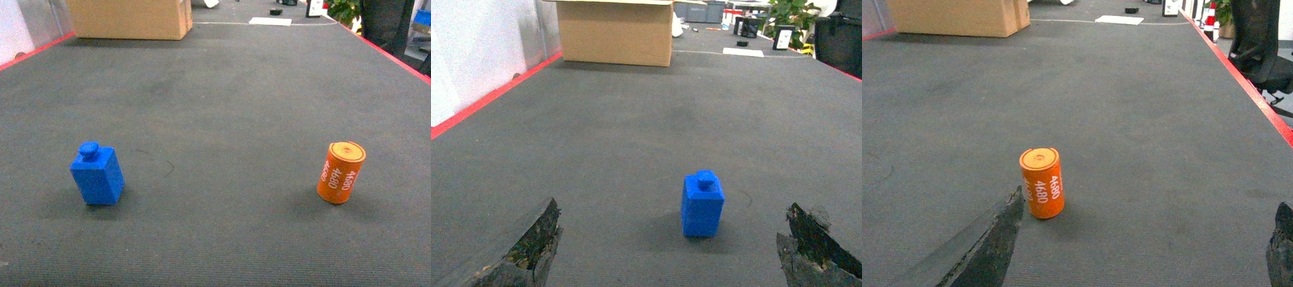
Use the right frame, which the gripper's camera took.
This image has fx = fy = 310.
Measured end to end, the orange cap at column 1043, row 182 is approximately 3.6 in.
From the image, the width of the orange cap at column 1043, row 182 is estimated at 1.7 in.
